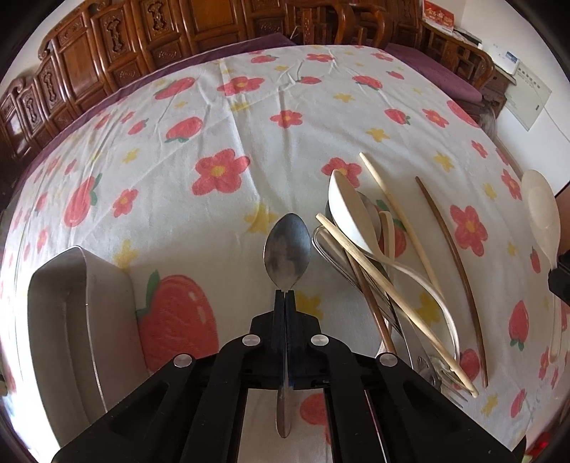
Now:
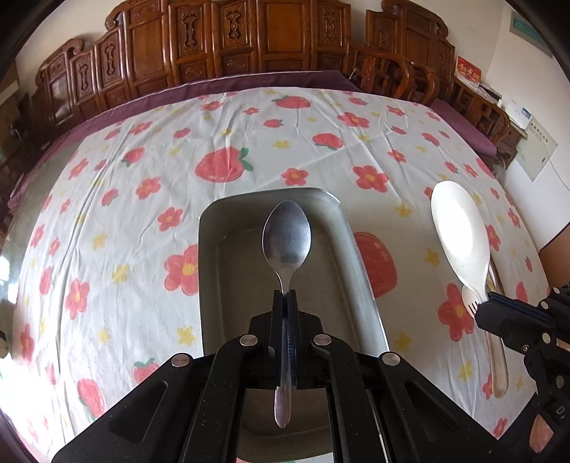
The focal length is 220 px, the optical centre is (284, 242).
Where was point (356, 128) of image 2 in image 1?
[235, 95]
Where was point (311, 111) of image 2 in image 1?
[189, 92]
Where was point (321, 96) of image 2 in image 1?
[215, 67]
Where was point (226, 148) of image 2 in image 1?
[88, 179]
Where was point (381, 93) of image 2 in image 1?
[323, 46]
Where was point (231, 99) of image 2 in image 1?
[119, 107]
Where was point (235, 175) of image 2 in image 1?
[83, 214]
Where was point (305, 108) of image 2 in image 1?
[183, 91]
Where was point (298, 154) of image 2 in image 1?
[140, 164]
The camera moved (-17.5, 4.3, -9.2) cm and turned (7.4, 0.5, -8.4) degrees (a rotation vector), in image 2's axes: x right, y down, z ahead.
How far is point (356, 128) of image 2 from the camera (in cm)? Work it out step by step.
Match in image 1: (235, 95)
Lens distortion: too large to triangulate
Estimated depth ≈ 35.8 cm
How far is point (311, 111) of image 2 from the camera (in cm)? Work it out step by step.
Match in image 1: (189, 92)
Lens distortion: too large to triangulate
Estimated depth ≈ 38.5 cm
